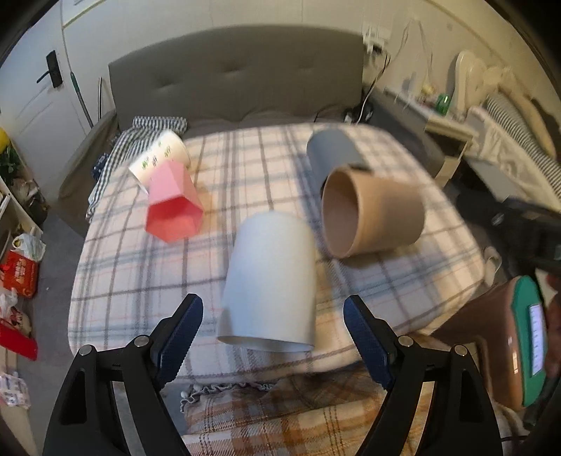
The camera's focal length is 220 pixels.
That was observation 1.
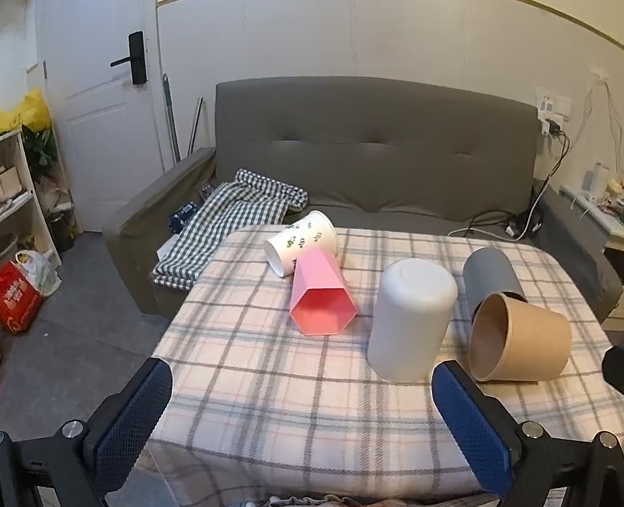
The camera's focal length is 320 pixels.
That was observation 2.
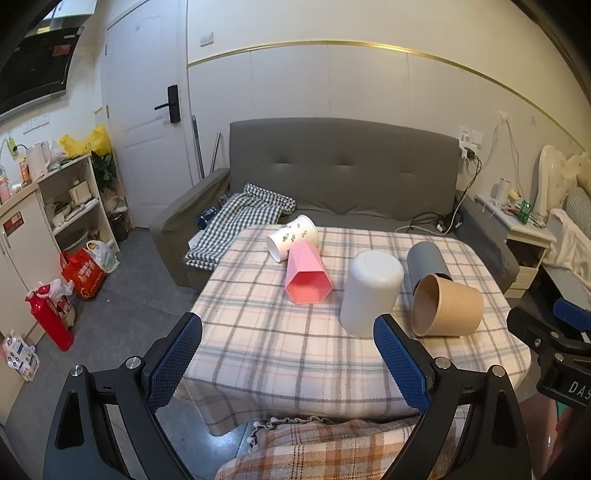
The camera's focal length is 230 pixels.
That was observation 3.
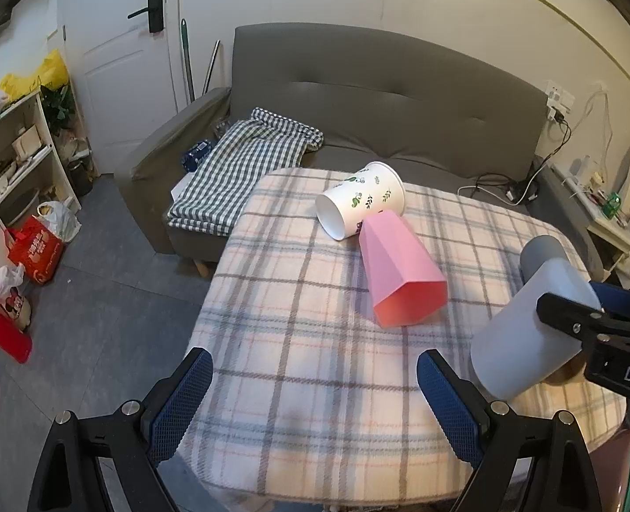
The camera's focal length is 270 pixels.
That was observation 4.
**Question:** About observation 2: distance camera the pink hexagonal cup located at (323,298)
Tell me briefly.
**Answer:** About 317 millimetres from the camera.

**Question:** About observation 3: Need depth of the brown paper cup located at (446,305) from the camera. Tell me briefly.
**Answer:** About 222 millimetres.

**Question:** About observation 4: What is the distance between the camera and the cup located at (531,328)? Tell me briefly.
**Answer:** Depth: 126 millimetres.

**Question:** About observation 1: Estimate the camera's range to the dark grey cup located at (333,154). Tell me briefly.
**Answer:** About 227 millimetres from the camera.

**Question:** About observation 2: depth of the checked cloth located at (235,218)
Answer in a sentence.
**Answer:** The camera is 900 millimetres from the checked cloth located at (235,218).

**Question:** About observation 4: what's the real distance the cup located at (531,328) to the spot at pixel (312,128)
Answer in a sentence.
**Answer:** They're about 891 millimetres apart.

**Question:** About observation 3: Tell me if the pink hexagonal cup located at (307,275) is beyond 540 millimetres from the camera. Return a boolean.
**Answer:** False

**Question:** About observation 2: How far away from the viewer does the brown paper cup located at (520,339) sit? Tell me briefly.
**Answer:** Roughly 225 millimetres.

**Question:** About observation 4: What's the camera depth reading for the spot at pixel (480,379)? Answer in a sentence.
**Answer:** Its depth is about 164 millimetres.

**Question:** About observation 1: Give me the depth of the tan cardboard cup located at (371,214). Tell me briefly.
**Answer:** Roughly 161 millimetres from the viewpoint.

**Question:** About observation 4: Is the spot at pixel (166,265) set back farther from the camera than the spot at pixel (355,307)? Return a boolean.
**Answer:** True

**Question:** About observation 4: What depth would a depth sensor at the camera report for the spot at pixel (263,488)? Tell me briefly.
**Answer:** About 131 millimetres.

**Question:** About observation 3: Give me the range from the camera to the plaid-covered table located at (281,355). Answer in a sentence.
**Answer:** It's roughly 266 millimetres from the lens.

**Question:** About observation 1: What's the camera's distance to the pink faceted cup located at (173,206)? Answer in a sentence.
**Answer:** I'd say 203 millimetres.

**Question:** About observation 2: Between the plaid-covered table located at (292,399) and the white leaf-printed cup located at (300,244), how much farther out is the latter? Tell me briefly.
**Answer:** Just about 134 millimetres.

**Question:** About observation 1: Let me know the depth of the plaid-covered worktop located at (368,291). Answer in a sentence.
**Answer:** The camera is 198 millimetres from the plaid-covered worktop located at (368,291).

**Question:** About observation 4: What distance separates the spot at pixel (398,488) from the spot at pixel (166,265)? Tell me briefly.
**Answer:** Roughly 993 millimetres in a straight line.

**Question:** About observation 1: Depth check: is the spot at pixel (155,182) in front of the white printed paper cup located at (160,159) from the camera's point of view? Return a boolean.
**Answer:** True

